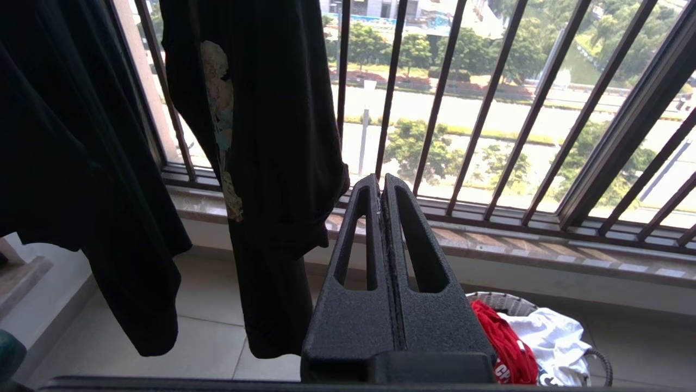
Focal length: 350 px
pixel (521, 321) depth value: 0.91m.
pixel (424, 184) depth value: 1.18m.
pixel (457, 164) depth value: 1.11m.
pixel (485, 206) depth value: 1.21m.
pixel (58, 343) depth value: 1.15m.
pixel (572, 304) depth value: 1.35m.
